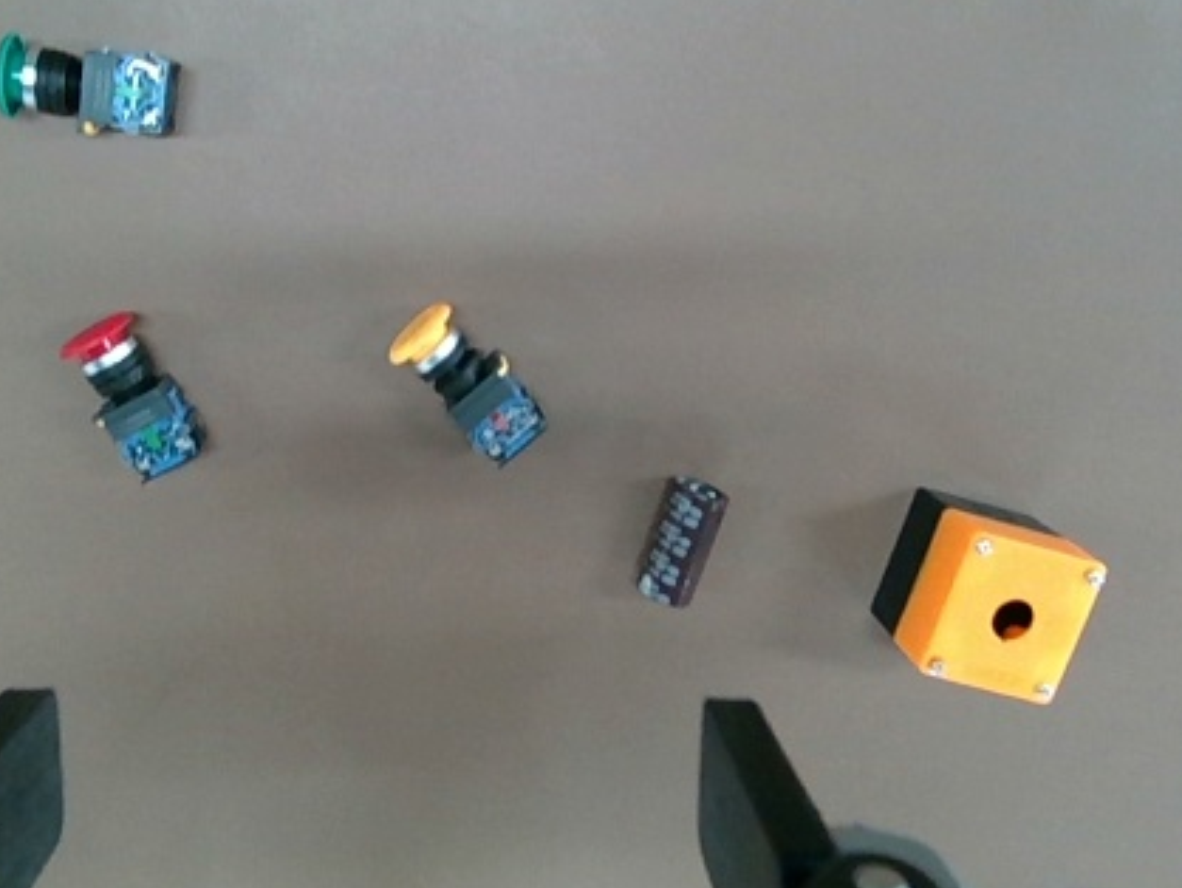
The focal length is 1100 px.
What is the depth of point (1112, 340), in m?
0.565
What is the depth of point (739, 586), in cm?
58.7
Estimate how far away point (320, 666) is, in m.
0.587
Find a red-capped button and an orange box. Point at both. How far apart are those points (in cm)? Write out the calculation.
Red-capped button: at (100, 337), depth: about 51.7 cm
Orange box: at (985, 598), depth: about 52.7 cm
Offset in the image plane: about 44.3 cm
Depth offset = 52.7 - 51.7 = 1.0 cm
Distance = sqrt(offset in the image plane^2 + depth offset^2) = sqrt(44.3^2 + 1.0^2) = 44.3 cm
